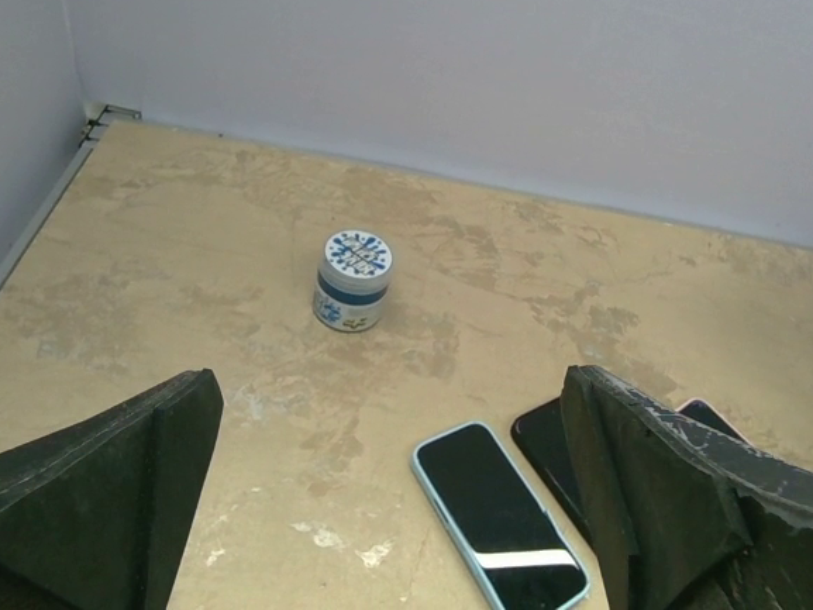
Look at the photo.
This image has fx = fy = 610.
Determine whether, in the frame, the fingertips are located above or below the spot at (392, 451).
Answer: Above
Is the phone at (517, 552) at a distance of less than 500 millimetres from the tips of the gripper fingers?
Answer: Yes
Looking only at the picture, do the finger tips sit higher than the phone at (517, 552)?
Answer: Yes
